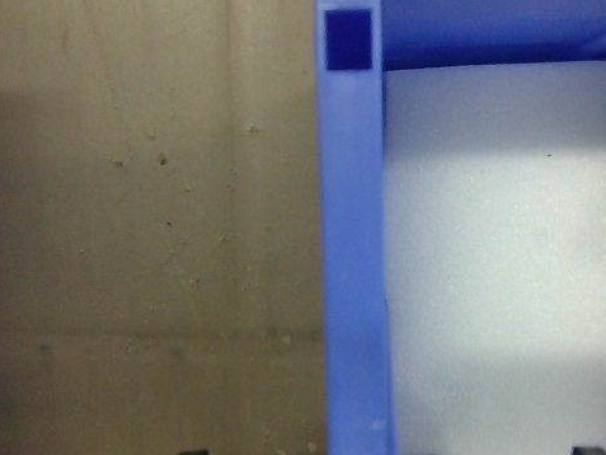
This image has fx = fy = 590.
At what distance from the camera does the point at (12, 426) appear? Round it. Estimated at 27cm.
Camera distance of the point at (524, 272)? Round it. Estimated at 23cm.
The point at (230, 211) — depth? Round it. It's roughly 24cm from the lens.
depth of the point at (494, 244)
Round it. Depth: 23cm.
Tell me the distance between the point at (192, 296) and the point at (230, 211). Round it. I get 4cm.
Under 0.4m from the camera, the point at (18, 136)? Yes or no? Yes.
